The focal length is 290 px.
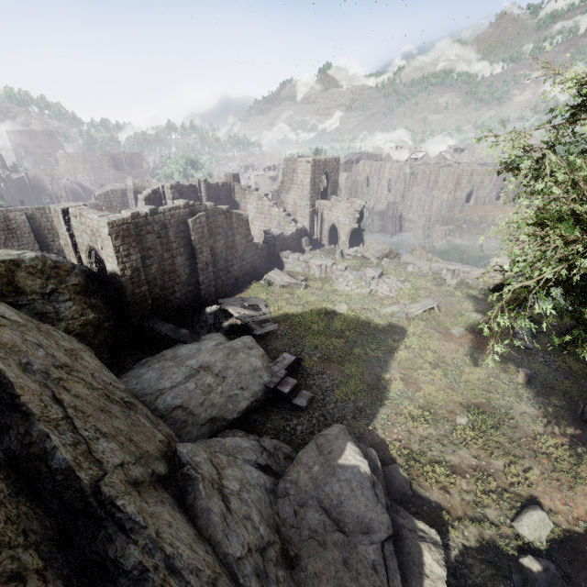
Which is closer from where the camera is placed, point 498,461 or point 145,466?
point 145,466

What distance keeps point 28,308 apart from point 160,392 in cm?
617

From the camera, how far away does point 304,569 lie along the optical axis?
6.20 meters

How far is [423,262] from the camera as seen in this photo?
97.6ft

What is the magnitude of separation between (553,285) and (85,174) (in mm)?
99420

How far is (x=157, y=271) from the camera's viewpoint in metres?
18.0

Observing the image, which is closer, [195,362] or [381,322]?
[195,362]

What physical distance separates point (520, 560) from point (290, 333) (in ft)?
42.3

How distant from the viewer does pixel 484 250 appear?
132 ft

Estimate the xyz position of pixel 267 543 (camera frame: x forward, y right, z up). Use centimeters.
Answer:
(621, -55, -529)

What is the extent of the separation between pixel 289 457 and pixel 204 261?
1457 cm

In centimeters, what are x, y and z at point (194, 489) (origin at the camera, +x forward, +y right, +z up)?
(650, -218, -433)

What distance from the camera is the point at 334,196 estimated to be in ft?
122

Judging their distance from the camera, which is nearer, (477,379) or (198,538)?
(198,538)

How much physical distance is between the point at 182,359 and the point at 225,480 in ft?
24.1

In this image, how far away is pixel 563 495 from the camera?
8906 millimetres

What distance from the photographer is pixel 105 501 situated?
4434 mm

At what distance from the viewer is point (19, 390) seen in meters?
5.59

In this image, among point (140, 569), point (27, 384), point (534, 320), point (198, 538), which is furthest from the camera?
point (534, 320)

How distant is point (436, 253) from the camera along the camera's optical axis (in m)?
41.1

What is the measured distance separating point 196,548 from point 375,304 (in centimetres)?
1813

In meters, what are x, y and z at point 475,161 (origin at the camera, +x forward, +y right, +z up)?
(79.00, 49.00, 35.43)

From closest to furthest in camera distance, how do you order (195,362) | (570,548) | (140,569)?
1. (140,569)
2. (570,548)
3. (195,362)
